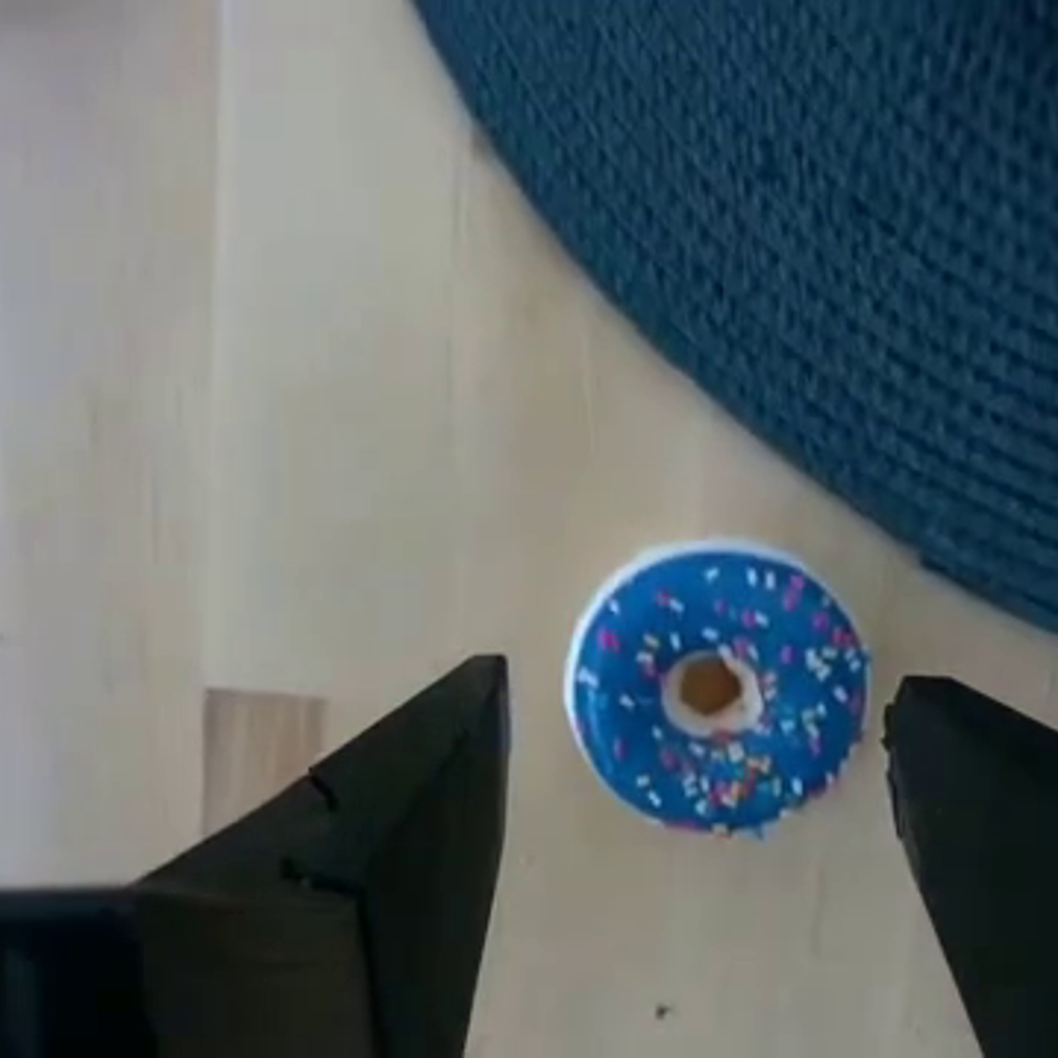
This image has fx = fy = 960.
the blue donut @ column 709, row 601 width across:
1.8 inches
